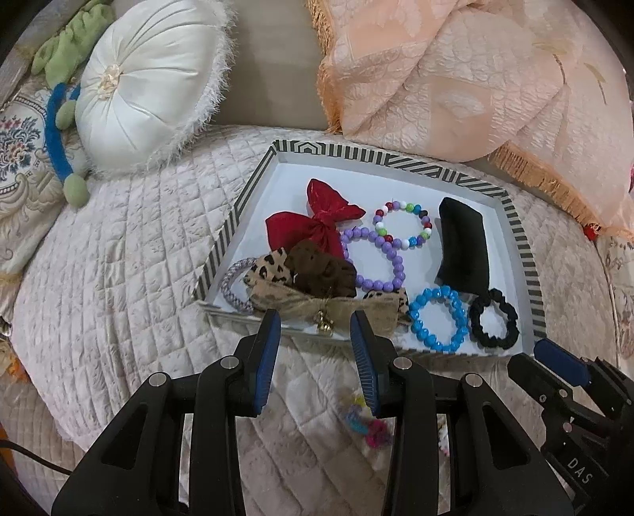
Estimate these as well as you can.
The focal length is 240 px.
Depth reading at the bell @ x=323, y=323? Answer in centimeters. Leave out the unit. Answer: 18.9
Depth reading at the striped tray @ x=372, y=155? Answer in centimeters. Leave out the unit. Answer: 27.9
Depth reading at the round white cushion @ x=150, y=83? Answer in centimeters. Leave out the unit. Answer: 22.8
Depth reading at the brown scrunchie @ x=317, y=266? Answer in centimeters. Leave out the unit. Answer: 17.2
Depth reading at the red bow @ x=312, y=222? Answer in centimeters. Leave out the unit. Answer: 22.5
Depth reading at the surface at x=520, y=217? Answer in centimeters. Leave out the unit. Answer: 28.0
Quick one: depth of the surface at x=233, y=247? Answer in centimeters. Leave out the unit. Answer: 23.1
